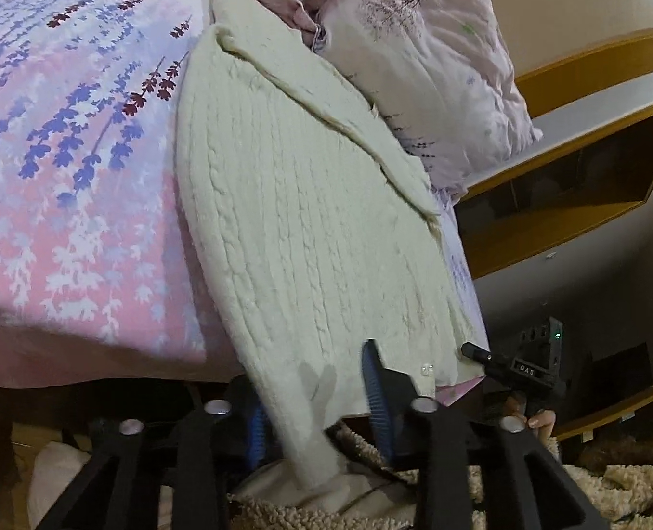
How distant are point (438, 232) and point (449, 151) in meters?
0.231

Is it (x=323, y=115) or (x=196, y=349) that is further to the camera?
(x=323, y=115)

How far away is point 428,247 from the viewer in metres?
0.404

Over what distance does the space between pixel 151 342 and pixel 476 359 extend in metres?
0.373

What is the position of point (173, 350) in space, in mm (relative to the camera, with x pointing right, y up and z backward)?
(-53, -29, -90)

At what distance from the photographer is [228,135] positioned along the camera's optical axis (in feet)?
0.478

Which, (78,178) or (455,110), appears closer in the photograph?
(78,178)

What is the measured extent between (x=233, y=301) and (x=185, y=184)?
0.183ft

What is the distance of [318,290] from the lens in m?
0.159

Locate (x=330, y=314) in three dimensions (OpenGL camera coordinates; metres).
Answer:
(0.002, -0.027, -0.158)

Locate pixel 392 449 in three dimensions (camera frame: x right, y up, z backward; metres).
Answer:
(0.017, -0.047, -0.064)

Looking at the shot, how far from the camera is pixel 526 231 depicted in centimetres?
157.5

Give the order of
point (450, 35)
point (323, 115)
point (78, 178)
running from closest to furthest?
point (78, 178)
point (323, 115)
point (450, 35)

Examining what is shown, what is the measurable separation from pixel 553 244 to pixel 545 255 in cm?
13.6

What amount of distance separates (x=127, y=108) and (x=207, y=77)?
69mm

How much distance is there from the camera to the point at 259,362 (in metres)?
0.095

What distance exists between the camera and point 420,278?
31.0cm

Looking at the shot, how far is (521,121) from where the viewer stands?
0.527 meters

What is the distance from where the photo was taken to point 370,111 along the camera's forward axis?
470 millimetres

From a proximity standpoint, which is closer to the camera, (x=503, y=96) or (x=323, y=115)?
(x=323, y=115)

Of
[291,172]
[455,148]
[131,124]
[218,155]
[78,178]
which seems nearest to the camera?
[78,178]

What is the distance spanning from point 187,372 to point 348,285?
0.110 meters

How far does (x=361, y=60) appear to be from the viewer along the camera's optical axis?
395 millimetres
